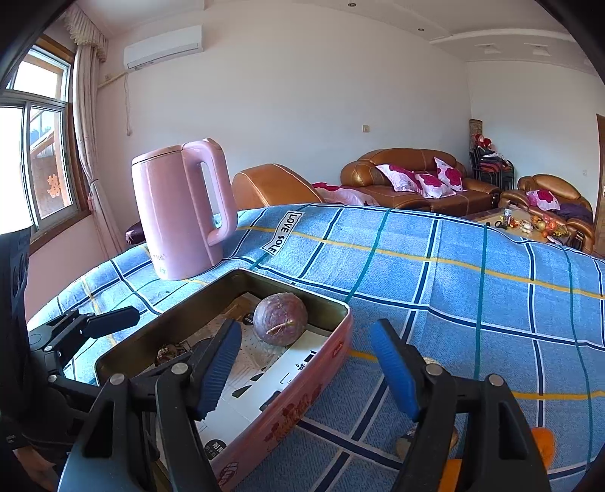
Between the spot at (x=231, y=423) and the spot at (x=144, y=142), the nearer to the camera turns out to be the spot at (x=231, y=423).
From the viewpoint of this photo, the spot at (x=363, y=182) is 218 cm away.
Taking depth into account, the spot at (x=452, y=123) and the spot at (x=231, y=423) are 421 cm apart.
Comparing the spot at (x=452, y=123) and the spot at (x=433, y=336), the smaller distance from the camera belongs to the spot at (x=433, y=336).
